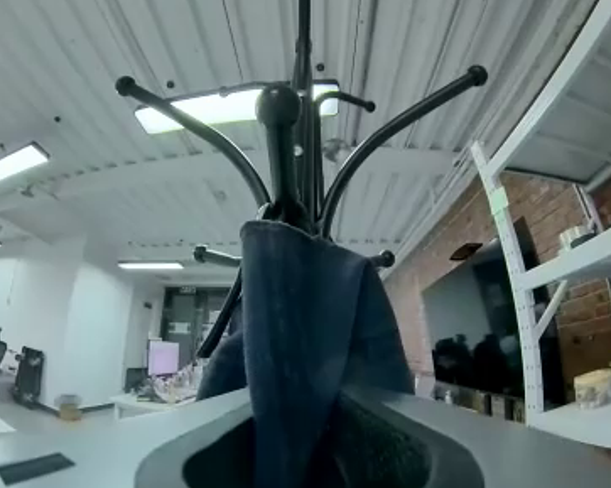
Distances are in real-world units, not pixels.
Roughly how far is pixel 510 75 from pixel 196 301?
5477 millimetres

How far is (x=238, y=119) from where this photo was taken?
1.36m

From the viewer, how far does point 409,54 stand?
1.32 m

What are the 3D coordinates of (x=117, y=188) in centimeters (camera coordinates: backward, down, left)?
(-213.8, -56.3, 181.3)

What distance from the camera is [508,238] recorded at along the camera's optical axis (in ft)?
2.29

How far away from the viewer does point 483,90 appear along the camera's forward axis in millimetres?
1444

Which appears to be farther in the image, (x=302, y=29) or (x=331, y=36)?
(x=331, y=36)

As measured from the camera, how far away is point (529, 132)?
0.58 m

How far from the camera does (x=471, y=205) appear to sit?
1.83 meters

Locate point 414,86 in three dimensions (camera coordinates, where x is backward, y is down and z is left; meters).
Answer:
(-1.523, -1.080, -0.730)

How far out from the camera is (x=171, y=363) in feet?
7.83

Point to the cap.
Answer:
[304,326]

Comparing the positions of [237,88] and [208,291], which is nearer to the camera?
[237,88]

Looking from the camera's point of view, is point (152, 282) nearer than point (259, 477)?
No

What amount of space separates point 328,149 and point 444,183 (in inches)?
46.12

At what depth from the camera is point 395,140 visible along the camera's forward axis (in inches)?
78.21

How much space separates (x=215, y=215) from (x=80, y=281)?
234.2cm

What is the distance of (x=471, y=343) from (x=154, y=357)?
258.8 cm
